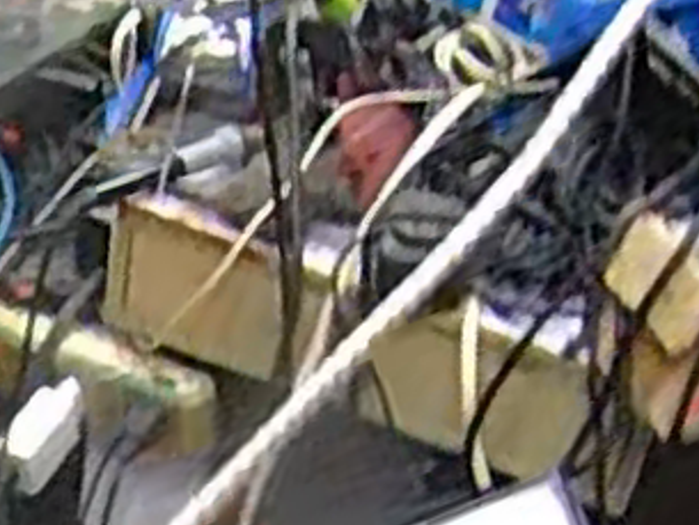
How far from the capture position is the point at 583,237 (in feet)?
2.853

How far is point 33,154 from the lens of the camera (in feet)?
3.977

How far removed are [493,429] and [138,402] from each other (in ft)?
0.766

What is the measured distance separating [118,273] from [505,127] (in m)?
0.252

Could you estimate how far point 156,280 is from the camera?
3.105ft

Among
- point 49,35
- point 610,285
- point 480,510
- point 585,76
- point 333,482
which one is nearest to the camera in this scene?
point 585,76

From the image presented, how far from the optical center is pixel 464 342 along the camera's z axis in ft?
2.929

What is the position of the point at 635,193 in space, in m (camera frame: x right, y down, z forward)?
(0.151, -0.036, 0.851)

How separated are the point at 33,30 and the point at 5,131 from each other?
0.105 m

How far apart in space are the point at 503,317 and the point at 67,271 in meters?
0.302

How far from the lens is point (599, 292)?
2.797 feet

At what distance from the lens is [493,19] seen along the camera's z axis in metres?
0.993

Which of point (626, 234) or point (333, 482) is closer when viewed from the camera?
point (626, 234)

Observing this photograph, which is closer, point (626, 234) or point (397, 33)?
point (626, 234)

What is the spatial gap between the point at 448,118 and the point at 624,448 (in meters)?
0.226

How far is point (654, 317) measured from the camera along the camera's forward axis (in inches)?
31.91

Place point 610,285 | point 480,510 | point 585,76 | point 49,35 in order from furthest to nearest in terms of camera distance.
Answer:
1. point 49,35
2. point 610,285
3. point 480,510
4. point 585,76

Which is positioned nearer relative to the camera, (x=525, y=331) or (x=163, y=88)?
(x=525, y=331)

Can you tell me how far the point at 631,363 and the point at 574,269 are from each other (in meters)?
0.070

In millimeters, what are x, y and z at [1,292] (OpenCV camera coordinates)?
(-228, 19, 1025)

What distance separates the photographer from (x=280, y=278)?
0.900 meters

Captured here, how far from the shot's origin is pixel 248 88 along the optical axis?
98.5 cm

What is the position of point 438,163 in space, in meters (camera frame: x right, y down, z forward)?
(0.051, -0.057, 0.921)
